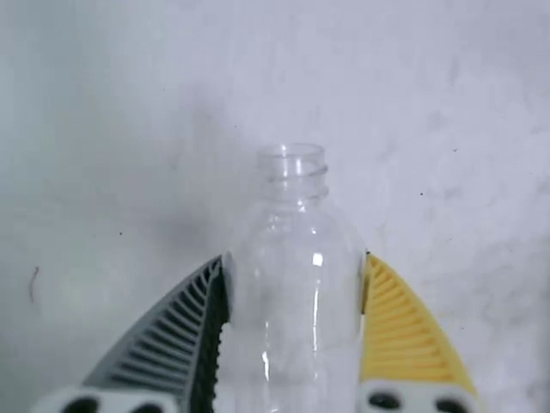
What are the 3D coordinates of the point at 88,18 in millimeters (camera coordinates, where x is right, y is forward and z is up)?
(-87, 181, 88)

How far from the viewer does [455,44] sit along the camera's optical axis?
0.571 ft

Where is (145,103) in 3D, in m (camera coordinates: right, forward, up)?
(-0.060, 0.178, 0.047)

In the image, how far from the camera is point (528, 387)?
0.167 m

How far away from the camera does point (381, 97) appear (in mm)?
174

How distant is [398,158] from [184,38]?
0.112 m

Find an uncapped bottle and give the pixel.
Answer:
(292,207)

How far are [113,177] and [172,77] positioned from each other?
53mm

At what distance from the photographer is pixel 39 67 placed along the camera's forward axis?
0.593ft

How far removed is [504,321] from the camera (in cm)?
16.8

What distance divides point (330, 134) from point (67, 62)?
12.6 cm

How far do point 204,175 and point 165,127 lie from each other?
0.093ft

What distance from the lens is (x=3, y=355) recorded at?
0.173 meters

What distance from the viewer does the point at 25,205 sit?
177mm

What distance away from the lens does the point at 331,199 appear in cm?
17.4
